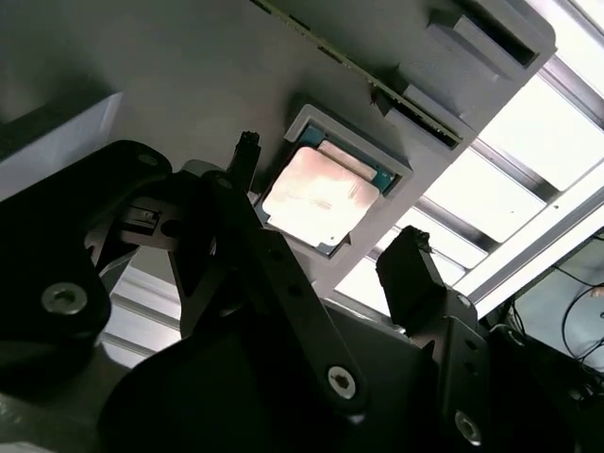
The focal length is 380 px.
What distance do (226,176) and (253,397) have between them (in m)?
0.07

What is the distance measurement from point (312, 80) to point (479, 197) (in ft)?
0.34

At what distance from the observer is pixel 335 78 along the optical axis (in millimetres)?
153

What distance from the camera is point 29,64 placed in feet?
0.50

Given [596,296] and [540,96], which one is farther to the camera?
[596,296]

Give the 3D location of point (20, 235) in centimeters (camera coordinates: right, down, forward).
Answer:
(-5.0, 0.2, 6.6)

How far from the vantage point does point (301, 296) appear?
0.08 meters

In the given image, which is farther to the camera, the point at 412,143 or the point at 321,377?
the point at 412,143

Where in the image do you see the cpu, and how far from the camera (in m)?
[310, 197], 0.169 m

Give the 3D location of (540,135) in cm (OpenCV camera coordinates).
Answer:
(11.1, -4.2, 17.2)

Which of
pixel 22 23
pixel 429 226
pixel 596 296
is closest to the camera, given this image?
pixel 22 23

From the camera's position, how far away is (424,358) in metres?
0.09

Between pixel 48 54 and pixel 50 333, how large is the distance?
5.66 inches

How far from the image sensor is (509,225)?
0.20 meters

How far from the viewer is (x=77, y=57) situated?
0.493 feet

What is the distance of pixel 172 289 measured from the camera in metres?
0.23

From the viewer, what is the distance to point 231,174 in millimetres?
124

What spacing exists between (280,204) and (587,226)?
16.5 centimetres
